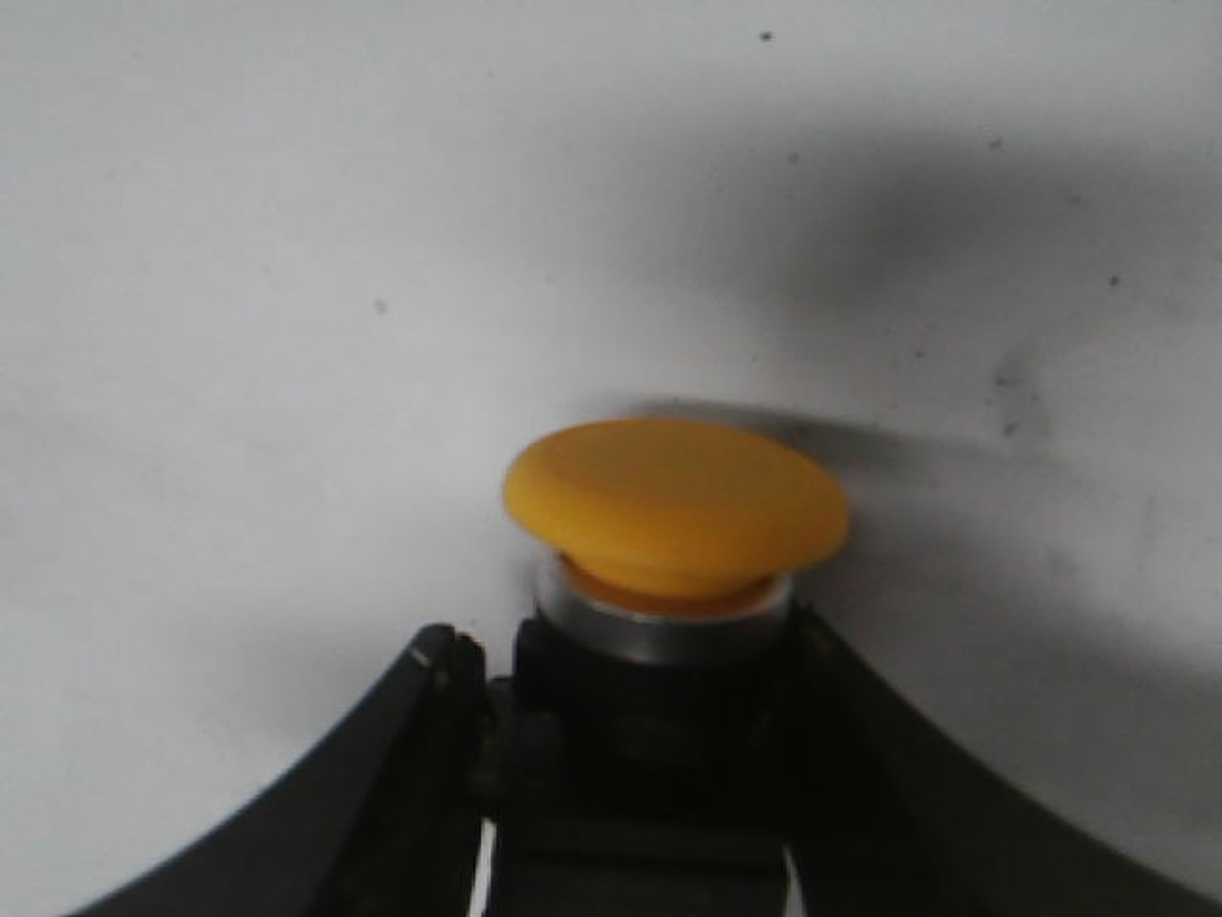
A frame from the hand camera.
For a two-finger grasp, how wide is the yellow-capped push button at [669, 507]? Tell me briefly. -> Probably around 3.8cm.
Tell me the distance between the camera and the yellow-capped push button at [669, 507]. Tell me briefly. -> 9.9cm.
